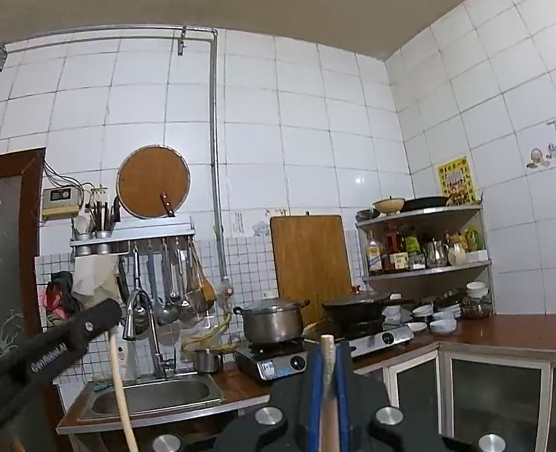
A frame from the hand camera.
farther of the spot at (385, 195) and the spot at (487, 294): the spot at (385, 195)
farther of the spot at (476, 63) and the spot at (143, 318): the spot at (476, 63)
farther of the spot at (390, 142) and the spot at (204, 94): the spot at (390, 142)
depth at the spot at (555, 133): 1.2 m
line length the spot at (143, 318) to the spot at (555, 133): 2.1 m
